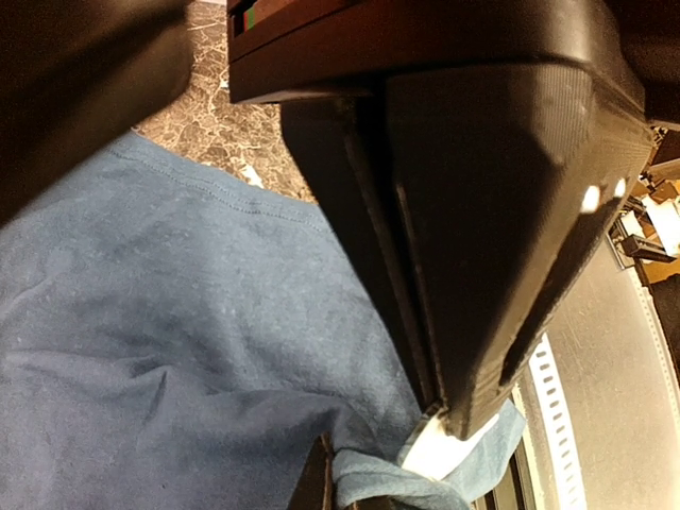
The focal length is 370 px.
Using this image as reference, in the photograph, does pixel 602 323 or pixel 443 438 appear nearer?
pixel 443 438

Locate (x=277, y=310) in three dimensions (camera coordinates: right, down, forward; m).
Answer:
(-0.026, 0.027, 0.180)

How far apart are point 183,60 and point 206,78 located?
0.030 metres

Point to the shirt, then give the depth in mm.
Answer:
(159, 319), 155 mm

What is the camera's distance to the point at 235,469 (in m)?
0.130

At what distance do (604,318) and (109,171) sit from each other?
0.482m

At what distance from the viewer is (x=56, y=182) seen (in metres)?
0.162

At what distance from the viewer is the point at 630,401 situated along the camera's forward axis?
0.292 meters

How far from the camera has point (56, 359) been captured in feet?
0.408

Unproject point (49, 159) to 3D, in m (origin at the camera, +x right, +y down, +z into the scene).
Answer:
(-0.163, -0.056, 0.163)

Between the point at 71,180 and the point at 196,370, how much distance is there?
0.420ft

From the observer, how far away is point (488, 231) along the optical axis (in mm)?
34

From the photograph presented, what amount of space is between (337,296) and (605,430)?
301 millimetres

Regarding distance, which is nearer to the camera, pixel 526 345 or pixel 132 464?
pixel 526 345

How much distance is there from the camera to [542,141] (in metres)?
0.024

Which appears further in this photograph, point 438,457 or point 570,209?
point 438,457

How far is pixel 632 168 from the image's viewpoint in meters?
0.045

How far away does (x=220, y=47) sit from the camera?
0.276 m
